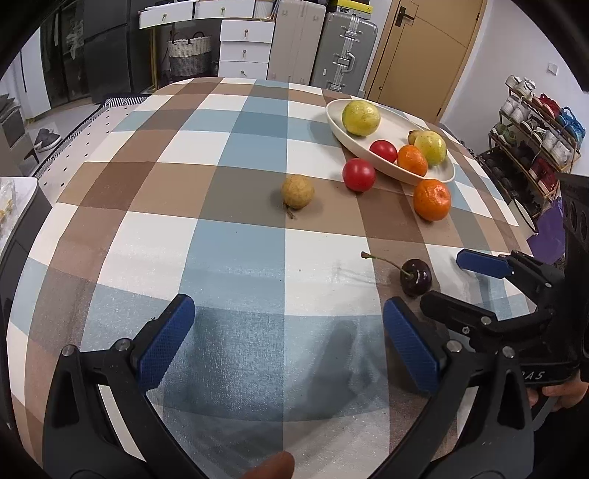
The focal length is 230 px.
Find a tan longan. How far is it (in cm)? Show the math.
Pixel: (297, 191)
Edge pixels: (293, 209), (301, 175)
Apparent size = √((301 - 293)² + (209 - 175)²) = 35 px
Actual size ≈ 2.6 cm
Depth = focal length · actual size / apparent size = 230 · 2.6 / 35 = 17.1 cm
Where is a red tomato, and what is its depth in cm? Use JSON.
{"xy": [359, 174], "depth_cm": 18.7}
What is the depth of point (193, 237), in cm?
14.8
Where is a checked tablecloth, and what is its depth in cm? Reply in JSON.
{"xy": [235, 154], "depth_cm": 21.1}
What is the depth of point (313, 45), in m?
1.090
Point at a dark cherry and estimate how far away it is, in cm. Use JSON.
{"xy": [416, 276], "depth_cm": 13.6}
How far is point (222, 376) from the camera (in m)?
0.099
